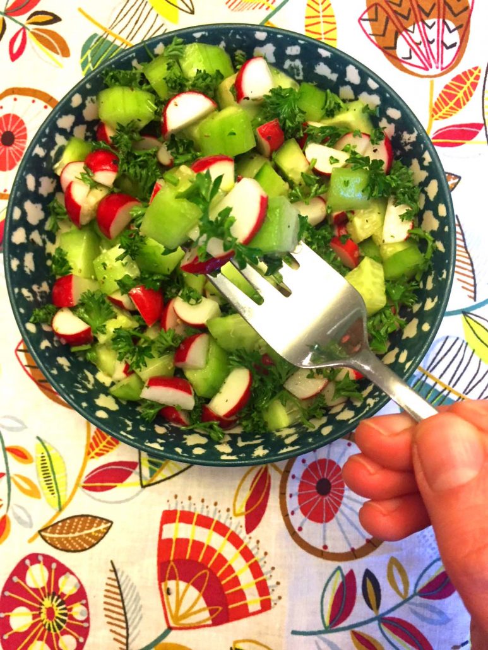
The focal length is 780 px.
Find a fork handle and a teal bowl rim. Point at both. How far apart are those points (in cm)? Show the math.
Fork handle: pixel (391, 385), depth ≈ 27.7 cm
Teal bowl rim: pixel (380, 399), depth ≈ 29.1 cm
Difference across the image ≈ 0.7 cm
Depth difference = 29.1 - 27.7 = 1.4 cm
Distance = √(difference across the image² + depth difference²) = √(0.7² + 1.4²) = 1.6 cm
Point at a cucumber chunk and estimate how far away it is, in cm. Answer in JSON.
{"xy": [169, 218], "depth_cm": 26.0}
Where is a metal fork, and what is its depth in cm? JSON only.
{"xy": [316, 322], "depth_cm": 29.0}
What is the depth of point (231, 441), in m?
0.318
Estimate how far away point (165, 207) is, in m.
0.260
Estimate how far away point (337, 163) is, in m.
0.316
